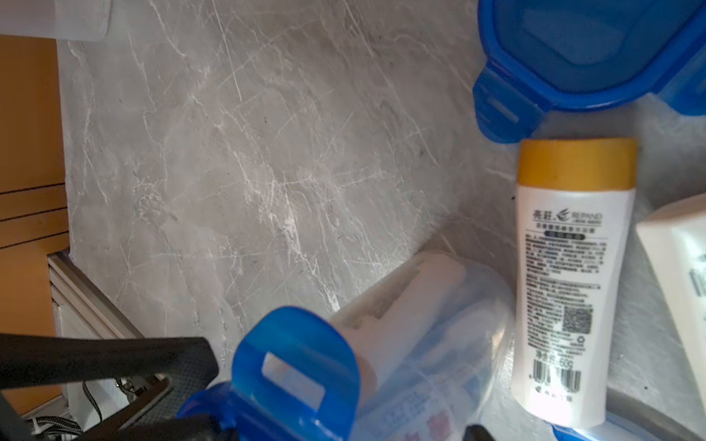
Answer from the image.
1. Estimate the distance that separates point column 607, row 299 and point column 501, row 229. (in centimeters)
Approximately 5.4 cm
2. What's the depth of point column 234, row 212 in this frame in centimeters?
Approximately 30.3 cm
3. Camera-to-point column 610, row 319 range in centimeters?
Approximately 15.8 cm
